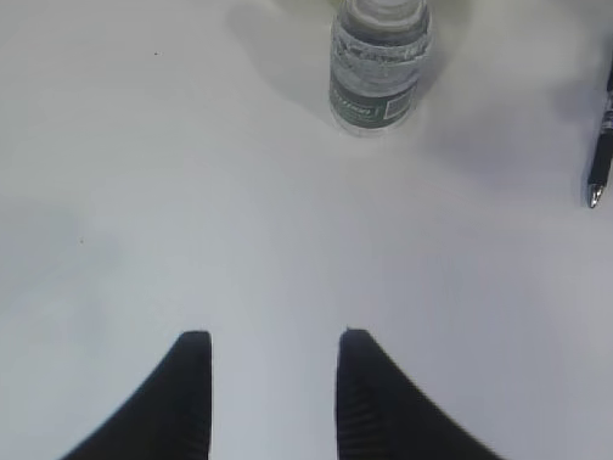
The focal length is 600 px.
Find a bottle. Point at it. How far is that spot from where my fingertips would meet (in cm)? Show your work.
Where the fingertips would meet: at (272, 374), depth: about 12.0 cm
Bottle: at (381, 28), depth: about 31.6 cm
Ahead = object depth - fingertip depth = 31.6 - 12.0 = 19.6 cm
Right of the fingertips: about 6.1 cm
Down from the fingertips: about -13.1 cm
Straight-line distance = sqrt(ahead^2 + right^2 + down^2) = sqrt(19.6^2 + 6.1^2 + (-13.1)^2) = 24.4 cm
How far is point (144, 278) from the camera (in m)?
0.443
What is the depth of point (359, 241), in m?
0.431
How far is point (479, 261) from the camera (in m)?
0.418
